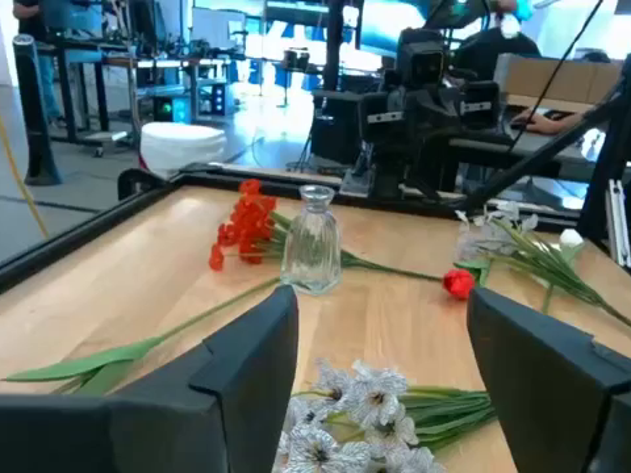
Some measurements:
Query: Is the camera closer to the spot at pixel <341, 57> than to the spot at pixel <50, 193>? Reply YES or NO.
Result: YES
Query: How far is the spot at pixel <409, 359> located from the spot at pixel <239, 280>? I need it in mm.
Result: My estimate is 213 mm.
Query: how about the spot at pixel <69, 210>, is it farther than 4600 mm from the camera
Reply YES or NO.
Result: NO
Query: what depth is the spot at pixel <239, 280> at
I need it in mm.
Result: I'd say 492 mm.
